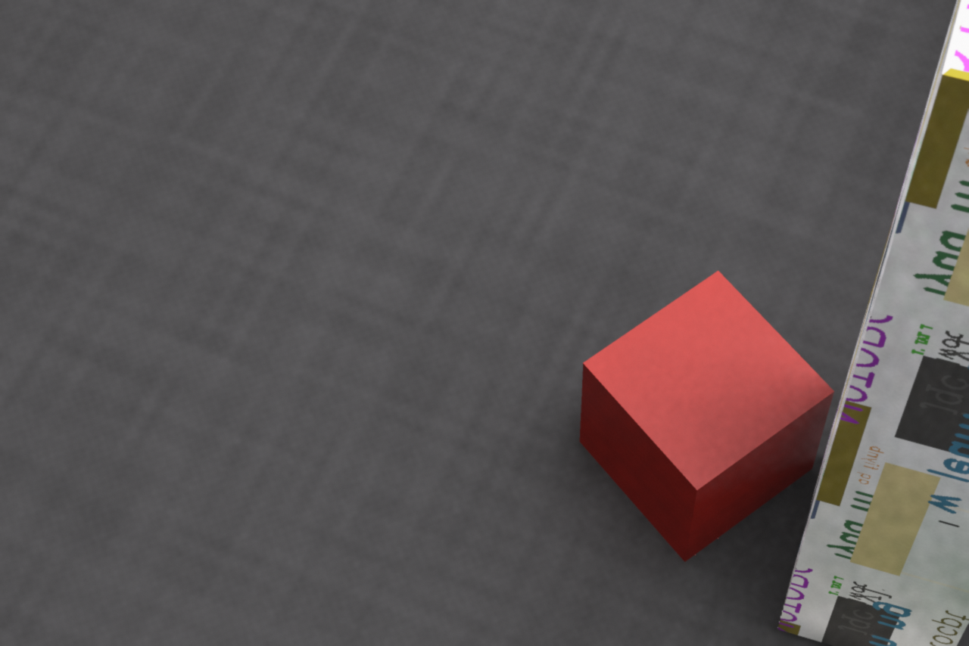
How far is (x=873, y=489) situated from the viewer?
368 millimetres

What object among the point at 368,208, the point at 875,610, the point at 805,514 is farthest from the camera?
the point at 368,208

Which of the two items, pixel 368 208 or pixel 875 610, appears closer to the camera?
pixel 875 610

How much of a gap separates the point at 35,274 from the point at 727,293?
17.5 centimetres

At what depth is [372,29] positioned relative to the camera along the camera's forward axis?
52.8cm

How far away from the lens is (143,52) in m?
0.53

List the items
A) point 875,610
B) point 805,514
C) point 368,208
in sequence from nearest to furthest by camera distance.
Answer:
point 875,610 < point 805,514 < point 368,208

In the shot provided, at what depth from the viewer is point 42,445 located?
46.8 cm

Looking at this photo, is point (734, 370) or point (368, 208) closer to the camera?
point (734, 370)

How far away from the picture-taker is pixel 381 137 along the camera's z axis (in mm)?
510

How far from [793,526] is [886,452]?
10.2 cm

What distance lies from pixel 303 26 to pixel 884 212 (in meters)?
0.16

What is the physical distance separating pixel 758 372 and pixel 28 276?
18.6 cm

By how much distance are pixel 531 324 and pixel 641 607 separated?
7.8 centimetres

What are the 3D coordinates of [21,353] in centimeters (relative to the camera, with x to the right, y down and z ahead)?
(-11.3, 0.7, 48.0)

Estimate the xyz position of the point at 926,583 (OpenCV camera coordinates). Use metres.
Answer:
(0.089, 0.052, 0.394)

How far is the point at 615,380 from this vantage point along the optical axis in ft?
1.41

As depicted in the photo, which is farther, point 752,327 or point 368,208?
point 368,208

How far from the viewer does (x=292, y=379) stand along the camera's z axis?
0.47m

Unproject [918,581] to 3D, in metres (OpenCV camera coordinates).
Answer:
(0.087, 0.052, 0.395)

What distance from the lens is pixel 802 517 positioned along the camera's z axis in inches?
17.89

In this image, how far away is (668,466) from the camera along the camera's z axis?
0.42m
